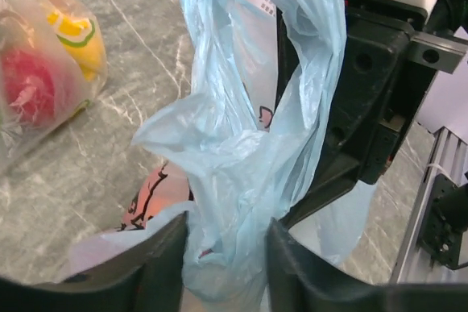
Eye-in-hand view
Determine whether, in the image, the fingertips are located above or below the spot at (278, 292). above
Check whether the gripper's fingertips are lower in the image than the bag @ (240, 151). yes
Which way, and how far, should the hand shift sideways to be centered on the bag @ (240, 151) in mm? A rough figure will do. 6 mm to the right
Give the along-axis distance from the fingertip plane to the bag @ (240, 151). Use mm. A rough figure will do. ~15 mm
